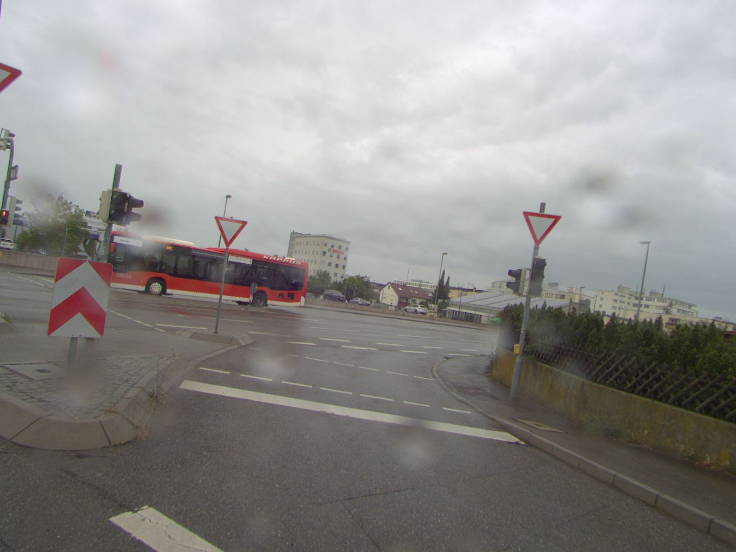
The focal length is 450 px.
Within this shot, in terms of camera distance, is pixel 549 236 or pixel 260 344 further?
pixel 260 344

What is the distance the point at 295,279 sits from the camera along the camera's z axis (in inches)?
1184

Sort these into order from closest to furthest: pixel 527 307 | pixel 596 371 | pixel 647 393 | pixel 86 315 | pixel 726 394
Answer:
1. pixel 86 315
2. pixel 726 394
3. pixel 647 393
4. pixel 596 371
5. pixel 527 307

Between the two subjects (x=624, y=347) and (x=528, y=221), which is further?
(x=528, y=221)

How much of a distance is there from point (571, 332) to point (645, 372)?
89.9 inches

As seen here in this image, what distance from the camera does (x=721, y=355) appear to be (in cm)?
662

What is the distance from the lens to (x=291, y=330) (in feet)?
58.0

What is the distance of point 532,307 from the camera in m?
11.9

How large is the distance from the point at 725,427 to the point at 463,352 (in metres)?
15.6

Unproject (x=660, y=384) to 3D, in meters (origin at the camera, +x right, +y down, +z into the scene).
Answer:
(4.62, 1.66, 7.25)

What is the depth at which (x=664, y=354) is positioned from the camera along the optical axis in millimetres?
7355

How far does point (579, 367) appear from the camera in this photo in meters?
8.77

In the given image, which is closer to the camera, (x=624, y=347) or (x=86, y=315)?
(x=86, y=315)

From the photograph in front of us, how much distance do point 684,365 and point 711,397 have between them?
59 cm

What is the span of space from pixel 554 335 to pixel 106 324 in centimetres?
912

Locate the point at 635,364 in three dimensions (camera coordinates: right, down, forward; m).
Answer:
(4.39, 1.40, 7.56)

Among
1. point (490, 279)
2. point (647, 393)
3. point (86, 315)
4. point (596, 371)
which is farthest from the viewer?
point (490, 279)

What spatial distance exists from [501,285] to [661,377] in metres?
3.85

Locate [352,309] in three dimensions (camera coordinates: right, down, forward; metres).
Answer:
(-1.68, 3.41, 47.86)

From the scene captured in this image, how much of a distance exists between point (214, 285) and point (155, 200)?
21.5 m

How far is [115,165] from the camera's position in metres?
8.42

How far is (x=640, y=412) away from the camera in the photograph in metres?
7.19

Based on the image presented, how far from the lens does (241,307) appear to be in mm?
23930
